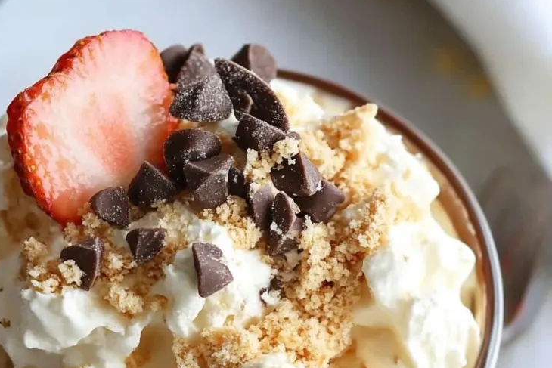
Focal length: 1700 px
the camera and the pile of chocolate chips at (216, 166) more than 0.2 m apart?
Yes.
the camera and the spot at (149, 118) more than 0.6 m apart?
No.
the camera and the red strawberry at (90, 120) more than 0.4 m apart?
No.
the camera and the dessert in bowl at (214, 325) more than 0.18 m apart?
Yes.
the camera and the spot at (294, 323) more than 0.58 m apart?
No.
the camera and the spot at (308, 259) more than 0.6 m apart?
No.
